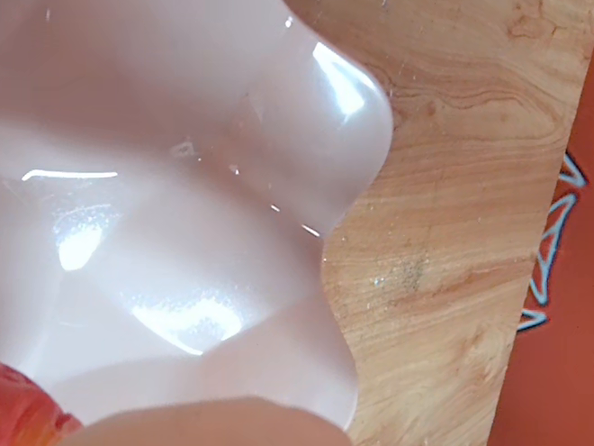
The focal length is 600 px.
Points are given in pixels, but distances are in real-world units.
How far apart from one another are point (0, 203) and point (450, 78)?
0.894ft

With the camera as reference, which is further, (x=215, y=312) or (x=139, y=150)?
(x=215, y=312)

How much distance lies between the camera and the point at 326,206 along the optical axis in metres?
0.203

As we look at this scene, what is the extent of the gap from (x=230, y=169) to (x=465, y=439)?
17.99 inches

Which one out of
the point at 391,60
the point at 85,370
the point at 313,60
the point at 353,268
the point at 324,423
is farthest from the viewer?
the point at 353,268

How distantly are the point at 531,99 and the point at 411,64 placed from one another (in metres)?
0.183

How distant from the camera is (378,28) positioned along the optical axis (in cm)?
29.5

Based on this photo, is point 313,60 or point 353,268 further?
point 353,268

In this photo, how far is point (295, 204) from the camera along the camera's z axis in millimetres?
201

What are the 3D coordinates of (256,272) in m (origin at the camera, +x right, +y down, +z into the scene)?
(-0.015, 0.016, 0.207)

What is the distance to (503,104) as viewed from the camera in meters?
0.436

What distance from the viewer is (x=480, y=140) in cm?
42.2

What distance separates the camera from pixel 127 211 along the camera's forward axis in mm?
188

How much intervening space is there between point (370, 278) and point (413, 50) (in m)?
0.117

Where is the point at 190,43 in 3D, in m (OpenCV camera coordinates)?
(-0.030, -0.047, 0.169)

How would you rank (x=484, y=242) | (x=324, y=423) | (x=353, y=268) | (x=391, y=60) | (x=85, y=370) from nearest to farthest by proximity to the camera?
(x=324, y=423)
(x=85, y=370)
(x=391, y=60)
(x=353, y=268)
(x=484, y=242)

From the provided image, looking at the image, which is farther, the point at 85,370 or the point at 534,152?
the point at 534,152

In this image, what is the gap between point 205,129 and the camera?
0.615 feet

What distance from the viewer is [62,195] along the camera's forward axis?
6.78 inches

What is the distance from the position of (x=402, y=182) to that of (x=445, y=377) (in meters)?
0.197

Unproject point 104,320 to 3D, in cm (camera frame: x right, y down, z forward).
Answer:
(-6.5, 3.0, 19.5)

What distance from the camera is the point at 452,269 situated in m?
0.443

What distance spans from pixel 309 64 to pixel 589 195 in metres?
0.539
